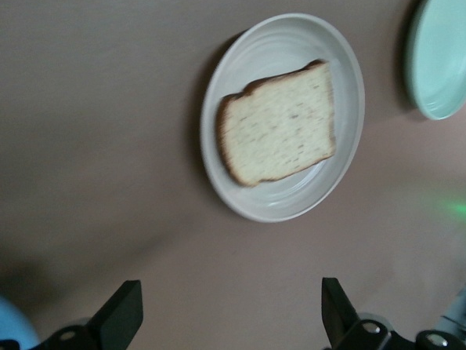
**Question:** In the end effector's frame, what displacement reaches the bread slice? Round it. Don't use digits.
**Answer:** Right by three centimetres, up by nine centimetres and forward by fourteen centimetres

